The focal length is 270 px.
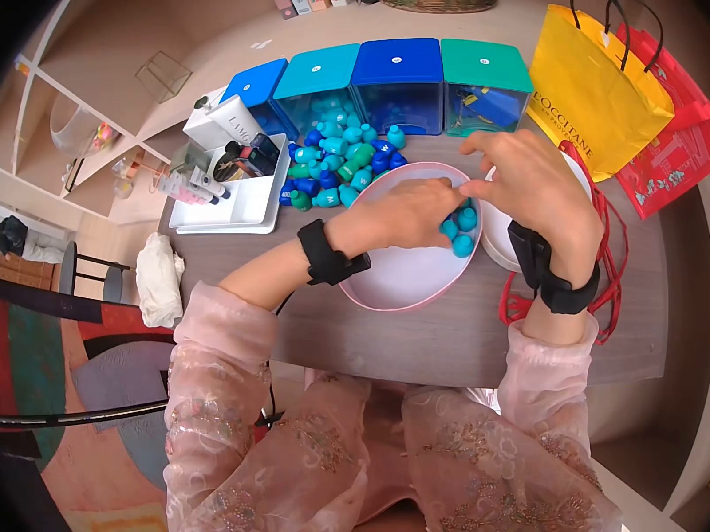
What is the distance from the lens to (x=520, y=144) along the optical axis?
0.151m

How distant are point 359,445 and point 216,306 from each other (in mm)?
212

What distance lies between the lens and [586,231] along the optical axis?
124mm

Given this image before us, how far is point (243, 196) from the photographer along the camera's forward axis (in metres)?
0.444

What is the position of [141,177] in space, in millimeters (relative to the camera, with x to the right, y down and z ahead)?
(-1500, -633, 1403)

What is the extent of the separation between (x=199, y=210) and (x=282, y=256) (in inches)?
14.25

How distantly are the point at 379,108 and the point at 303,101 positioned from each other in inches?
5.74

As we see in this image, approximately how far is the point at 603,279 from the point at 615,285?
2.3 cm

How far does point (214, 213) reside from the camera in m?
0.465

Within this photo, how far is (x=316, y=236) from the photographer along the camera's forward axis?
0.232m

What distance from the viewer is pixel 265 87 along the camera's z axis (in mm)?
355

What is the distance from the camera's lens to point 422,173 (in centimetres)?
32.4

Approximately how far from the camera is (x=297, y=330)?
0.390 metres

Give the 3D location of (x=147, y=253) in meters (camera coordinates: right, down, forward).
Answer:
(-0.425, -0.031, 0.439)

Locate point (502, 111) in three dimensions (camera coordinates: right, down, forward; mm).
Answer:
(202, -222, 299)

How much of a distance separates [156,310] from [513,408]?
57.5cm

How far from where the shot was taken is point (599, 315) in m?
0.270
